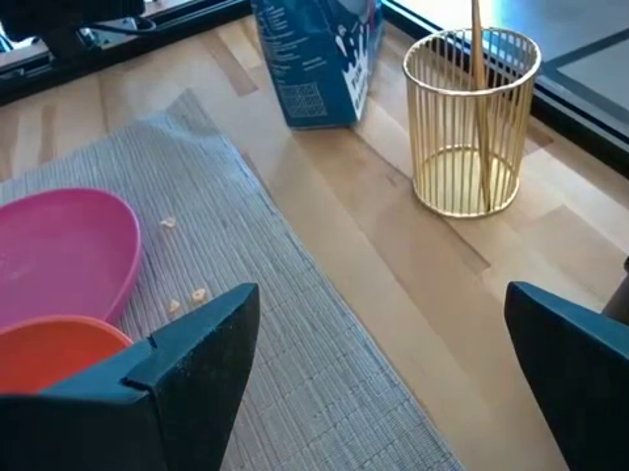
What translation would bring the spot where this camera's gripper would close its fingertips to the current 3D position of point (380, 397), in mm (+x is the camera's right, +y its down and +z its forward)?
(15, 69, 125)

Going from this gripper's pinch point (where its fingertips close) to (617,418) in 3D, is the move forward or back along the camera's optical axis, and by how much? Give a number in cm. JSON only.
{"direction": "back", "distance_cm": 3.9}

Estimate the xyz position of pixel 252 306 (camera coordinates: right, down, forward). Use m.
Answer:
(-0.014, 0.016, 0.099)

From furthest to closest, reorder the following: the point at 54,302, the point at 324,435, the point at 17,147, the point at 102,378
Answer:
the point at 17,147
the point at 54,302
the point at 324,435
the point at 102,378

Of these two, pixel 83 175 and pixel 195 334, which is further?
pixel 83 175

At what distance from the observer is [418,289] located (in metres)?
0.27

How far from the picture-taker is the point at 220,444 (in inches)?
3.33

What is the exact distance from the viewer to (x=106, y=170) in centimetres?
43.1

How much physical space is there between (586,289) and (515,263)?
43 mm

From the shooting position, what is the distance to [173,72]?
542 millimetres

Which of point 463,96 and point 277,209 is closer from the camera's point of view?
point 463,96

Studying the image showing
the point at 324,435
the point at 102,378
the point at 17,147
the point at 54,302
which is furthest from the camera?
the point at 17,147

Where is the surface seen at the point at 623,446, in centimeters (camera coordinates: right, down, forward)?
(5.2, 3.6, 6.8)

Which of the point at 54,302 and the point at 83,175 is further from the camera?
the point at 83,175

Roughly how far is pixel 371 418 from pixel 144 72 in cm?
50.6

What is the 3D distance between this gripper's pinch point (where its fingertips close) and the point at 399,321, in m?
0.16

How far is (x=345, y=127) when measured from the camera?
1.304ft

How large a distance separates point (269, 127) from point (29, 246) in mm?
225

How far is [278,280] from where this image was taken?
30.0 centimetres

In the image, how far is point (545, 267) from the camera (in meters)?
0.26

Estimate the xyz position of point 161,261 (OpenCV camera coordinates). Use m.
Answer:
(-0.113, 0.019, 0.337)

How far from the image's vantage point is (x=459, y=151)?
10.73 inches

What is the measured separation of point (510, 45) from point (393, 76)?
0.611 ft

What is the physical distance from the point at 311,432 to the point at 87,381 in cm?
18.7

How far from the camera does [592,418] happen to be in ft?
0.25

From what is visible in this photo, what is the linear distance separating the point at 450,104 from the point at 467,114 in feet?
0.04

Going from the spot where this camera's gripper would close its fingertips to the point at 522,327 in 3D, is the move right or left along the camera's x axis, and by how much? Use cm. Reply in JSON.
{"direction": "right", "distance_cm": 2.9}
